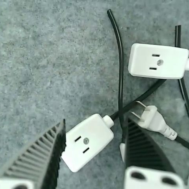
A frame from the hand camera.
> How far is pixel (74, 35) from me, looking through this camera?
About 18.4 centimetres from the camera.
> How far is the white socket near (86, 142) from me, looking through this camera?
About 15.2 centimetres from the camera.
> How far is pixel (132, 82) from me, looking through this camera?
About 18.4 centimetres from the camera.
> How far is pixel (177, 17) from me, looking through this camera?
About 19.7 centimetres from the camera.
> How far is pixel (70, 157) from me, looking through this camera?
About 14.8 centimetres from the camera.
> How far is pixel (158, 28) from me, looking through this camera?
About 19.3 centimetres from the camera.
